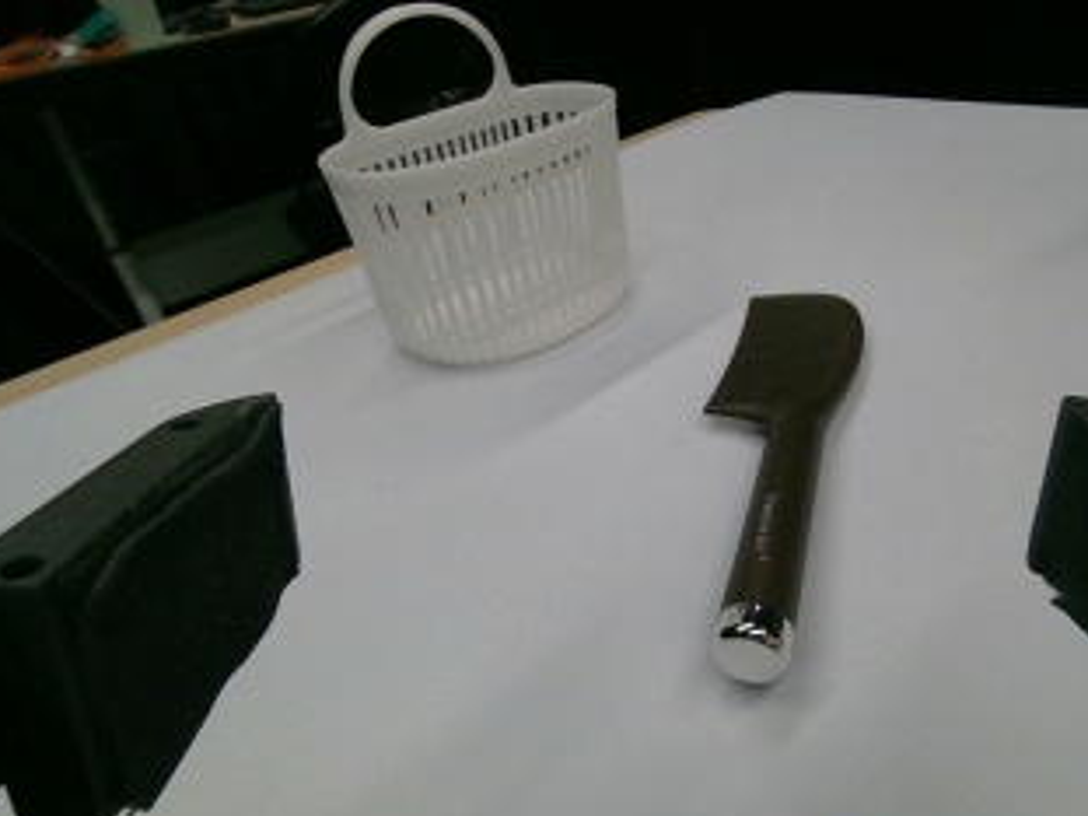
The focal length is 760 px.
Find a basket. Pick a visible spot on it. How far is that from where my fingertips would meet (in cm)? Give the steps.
Where the fingertips would meet: at (676, 434), depth ≈ 11.2 cm
Basket: at (477, 218), depth ≈ 30.6 cm
Ahead = object depth − fingertip depth = 30.6 − 11.2 = 19.4 cm
Right of the fingertips ≈ -6.3 cm
Down from the fingertips ≈ -8.3 cm
Straight-line distance = √(ahead² + right² + down²) = √(19.4² + (-6.3)² + (-8.3)²) = 22.0 cm
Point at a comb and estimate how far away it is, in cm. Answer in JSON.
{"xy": [785, 474], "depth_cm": 23.1}
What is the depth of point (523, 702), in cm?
19.5
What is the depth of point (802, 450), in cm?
24.6
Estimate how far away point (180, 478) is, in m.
0.07
